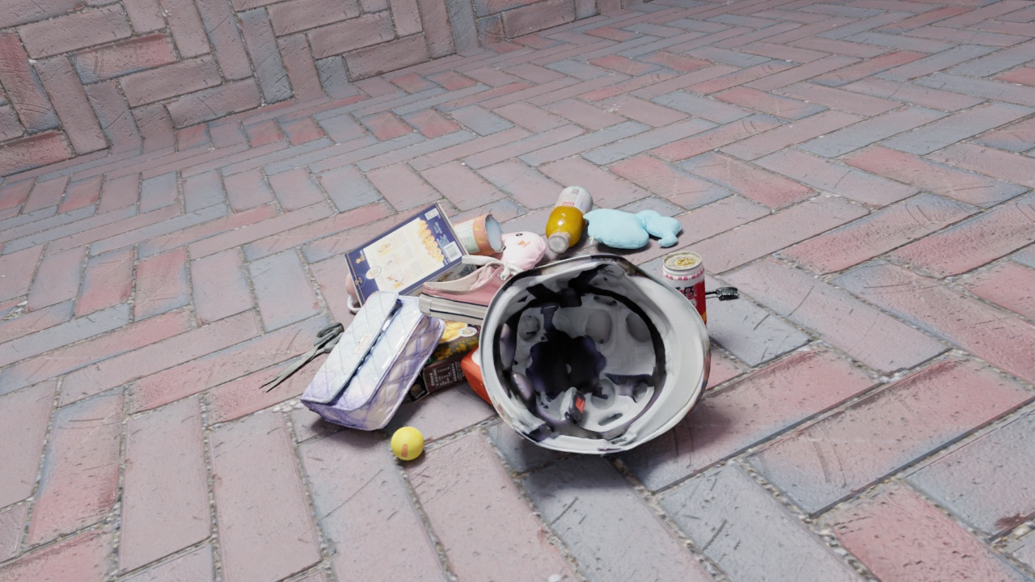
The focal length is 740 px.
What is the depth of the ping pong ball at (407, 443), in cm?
90.7
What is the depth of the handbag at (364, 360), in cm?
100.3
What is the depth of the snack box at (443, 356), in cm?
106.1
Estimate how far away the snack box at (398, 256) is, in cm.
117.6
